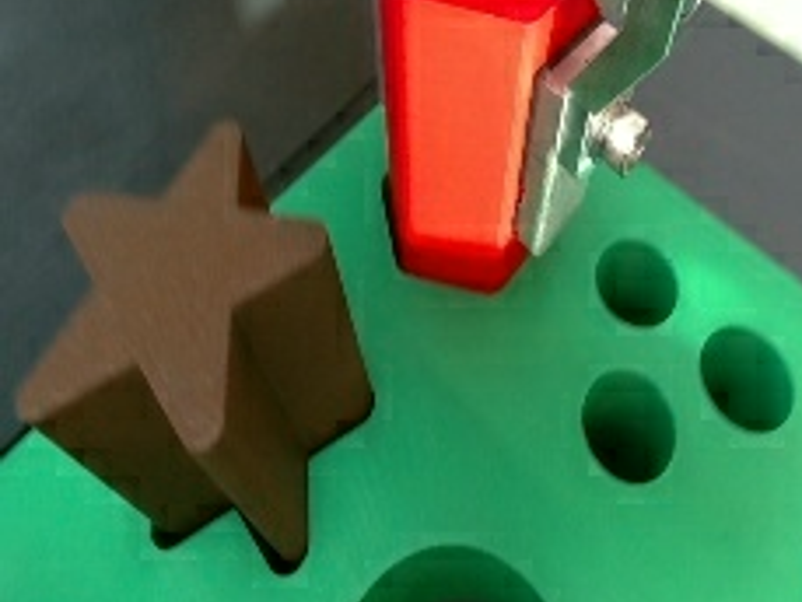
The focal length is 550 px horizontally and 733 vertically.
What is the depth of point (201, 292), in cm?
9.9
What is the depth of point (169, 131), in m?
0.22
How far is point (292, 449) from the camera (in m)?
0.12
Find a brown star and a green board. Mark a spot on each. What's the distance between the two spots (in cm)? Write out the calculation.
Brown star: pixel (197, 334), depth ≈ 9.6 cm
Green board: pixel (698, 243), depth ≈ 15.6 cm
Gap across the image ≈ 11.7 cm
Depth gap = 15.6 − 9.6 = 6.0 cm
Straight-line distance = √(gap across the image² + depth gap²) = √(11.7² + 6.0²) = 13.1 cm
